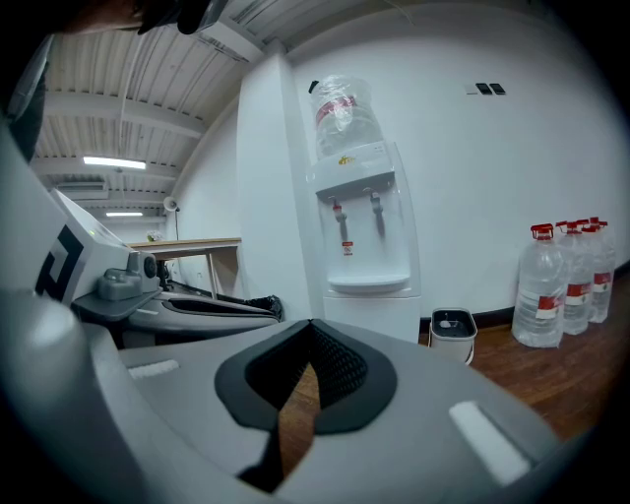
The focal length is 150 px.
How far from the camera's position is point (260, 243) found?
2.825ft

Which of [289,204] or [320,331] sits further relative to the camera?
[289,204]

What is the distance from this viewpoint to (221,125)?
1540 mm

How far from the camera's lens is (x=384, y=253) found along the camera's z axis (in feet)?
1.28

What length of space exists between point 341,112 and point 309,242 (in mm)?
576

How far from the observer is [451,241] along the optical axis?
1.815ft

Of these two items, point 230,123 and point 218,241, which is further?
point 230,123

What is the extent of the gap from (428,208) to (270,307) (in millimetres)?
963

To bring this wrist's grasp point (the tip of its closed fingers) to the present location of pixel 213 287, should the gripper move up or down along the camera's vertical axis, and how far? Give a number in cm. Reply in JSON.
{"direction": "down", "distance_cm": 45.9}

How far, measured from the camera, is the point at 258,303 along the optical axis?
0.79 meters

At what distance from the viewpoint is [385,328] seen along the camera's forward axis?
37.9 cm

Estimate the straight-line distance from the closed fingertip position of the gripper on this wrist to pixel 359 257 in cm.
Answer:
35.2

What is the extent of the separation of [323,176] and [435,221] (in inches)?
22.89

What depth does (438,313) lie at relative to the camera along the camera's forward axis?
51.6 centimetres

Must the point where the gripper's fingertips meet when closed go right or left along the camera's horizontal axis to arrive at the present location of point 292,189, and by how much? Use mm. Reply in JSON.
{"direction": "left", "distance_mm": 103}

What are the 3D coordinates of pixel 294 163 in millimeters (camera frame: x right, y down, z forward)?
(-107, -460, 732)

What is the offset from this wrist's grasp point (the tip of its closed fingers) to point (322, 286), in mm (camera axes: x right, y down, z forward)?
(32, 68, 357)

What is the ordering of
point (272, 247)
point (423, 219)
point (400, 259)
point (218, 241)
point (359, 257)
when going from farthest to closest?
point (218, 241), point (272, 247), point (423, 219), point (359, 257), point (400, 259)

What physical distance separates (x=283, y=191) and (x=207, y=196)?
1698 millimetres

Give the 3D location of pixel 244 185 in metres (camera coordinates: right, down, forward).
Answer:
(-0.483, -0.438, 0.920)

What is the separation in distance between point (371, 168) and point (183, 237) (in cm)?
351.0

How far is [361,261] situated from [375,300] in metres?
0.12

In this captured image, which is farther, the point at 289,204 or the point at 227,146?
the point at 227,146

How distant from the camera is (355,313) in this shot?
41.7 centimetres

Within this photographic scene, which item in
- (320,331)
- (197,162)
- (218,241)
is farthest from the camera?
(197,162)

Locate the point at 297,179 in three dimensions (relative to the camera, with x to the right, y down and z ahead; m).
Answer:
(-0.089, -0.366, 0.736)

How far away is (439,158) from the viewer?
0.54 m
